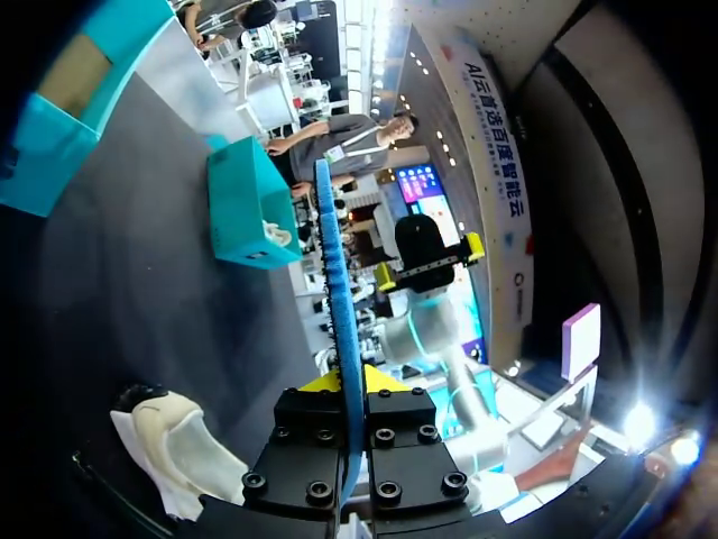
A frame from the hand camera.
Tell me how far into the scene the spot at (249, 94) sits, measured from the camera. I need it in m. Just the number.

0.96

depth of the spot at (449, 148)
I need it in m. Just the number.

5.79

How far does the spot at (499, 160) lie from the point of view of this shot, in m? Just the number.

4.60

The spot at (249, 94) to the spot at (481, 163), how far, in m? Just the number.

5.46

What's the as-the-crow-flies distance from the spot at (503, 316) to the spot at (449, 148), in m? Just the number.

4.81

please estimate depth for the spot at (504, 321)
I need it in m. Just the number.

5.02

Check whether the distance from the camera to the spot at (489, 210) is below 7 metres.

yep

